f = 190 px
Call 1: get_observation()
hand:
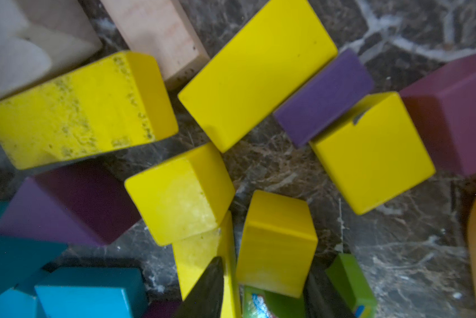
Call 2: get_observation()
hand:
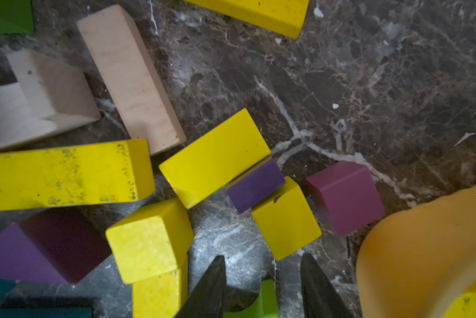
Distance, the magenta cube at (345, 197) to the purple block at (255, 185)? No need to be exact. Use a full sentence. The straight-line distance between the magenta cube at (345, 197) and the purple block at (255, 185) is 5 centimeters.
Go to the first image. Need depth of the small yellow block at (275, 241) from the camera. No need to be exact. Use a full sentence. From where the picture was taken, the small yellow block at (275, 241) is about 8 centimeters away.
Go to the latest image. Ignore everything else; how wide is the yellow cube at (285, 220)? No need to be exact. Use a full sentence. The true width of the yellow cube at (285, 220) is 3 centimeters.
